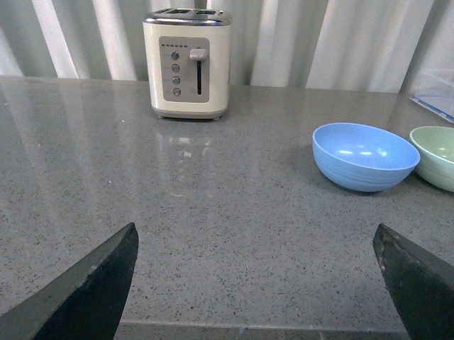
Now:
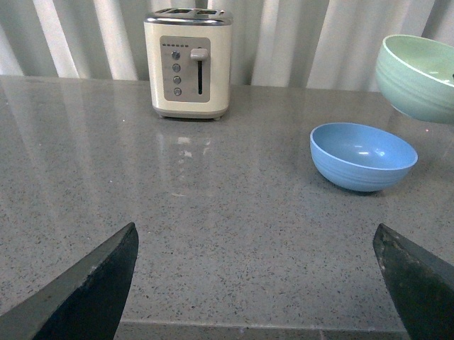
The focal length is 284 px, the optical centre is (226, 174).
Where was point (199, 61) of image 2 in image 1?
[198, 62]
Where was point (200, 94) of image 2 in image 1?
[199, 94]
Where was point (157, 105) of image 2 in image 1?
[157, 106]
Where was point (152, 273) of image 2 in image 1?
[151, 274]
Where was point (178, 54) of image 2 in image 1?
[177, 55]
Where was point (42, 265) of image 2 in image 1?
[41, 266]
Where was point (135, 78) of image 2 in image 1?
[134, 79]
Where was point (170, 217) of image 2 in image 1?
[169, 218]
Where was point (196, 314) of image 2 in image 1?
[195, 315]
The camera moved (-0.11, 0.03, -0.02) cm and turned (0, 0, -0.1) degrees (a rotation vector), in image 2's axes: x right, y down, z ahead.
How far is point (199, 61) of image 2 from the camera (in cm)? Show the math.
Same point in image 1: (198, 62)
Lens distortion: small
With the camera's turn undone = (198, 62) rotated by (0, 0, 0.1) degrees = (198, 62)
Parallax in x = 198 - 199 = -1 px, too small to triangulate
Depth ≈ 48.5 cm
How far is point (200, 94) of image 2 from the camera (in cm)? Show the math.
Same point in image 1: (199, 94)
Lens distortion: small
With the camera's turn undone = (199, 94) rotated by (0, 0, 0.1) degrees = (199, 94)
Parallax in x = 199 - 200 = -1 px, too small to triangulate
Depth ≈ 51.4 cm
